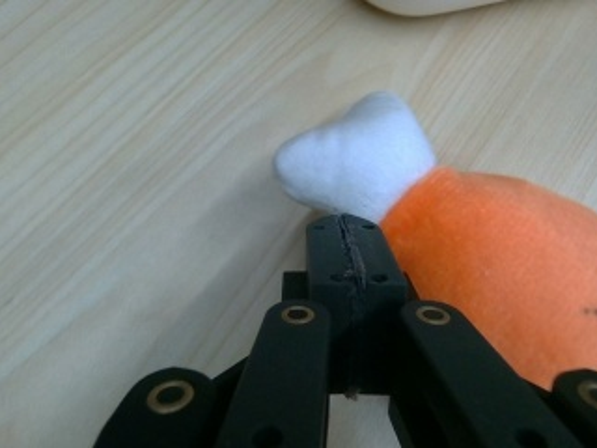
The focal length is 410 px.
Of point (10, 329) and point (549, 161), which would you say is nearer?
point (10, 329)

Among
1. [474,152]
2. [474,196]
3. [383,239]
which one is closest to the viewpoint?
[383,239]

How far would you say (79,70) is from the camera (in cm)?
15.2

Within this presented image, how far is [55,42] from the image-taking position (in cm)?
15.5

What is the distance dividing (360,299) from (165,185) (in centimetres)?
9.0

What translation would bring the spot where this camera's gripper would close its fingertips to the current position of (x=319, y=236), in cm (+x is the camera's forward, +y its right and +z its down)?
(-1.7, -0.6, -0.5)

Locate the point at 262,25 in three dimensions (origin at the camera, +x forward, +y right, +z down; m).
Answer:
(0.163, -0.015, -0.080)

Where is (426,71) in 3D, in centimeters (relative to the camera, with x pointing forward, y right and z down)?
(16.1, 5.1, -6.1)

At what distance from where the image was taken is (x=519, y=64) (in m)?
0.17

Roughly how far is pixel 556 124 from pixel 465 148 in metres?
0.04

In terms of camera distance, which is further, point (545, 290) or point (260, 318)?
point (260, 318)

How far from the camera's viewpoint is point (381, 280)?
0.268ft

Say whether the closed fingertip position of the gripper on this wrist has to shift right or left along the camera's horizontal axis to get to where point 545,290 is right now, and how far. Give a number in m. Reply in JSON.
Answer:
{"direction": "right", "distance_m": 0.057}

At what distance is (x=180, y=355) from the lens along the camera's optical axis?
126mm

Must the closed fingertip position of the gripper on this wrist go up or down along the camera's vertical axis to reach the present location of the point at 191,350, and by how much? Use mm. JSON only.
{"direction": "down", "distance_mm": 32}

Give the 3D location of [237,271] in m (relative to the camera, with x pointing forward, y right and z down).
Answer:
(0.134, -0.020, 0.016)

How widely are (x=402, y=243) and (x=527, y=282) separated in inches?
1.44

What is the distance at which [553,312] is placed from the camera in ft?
0.31

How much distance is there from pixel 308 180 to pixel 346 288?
0.04m

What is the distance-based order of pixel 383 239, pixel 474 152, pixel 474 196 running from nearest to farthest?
pixel 383 239, pixel 474 196, pixel 474 152

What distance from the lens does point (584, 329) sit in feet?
0.29

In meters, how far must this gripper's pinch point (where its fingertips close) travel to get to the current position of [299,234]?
0.03

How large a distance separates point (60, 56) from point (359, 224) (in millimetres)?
133

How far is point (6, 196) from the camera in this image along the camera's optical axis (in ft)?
0.45

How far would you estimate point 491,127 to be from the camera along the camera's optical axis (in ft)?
0.51
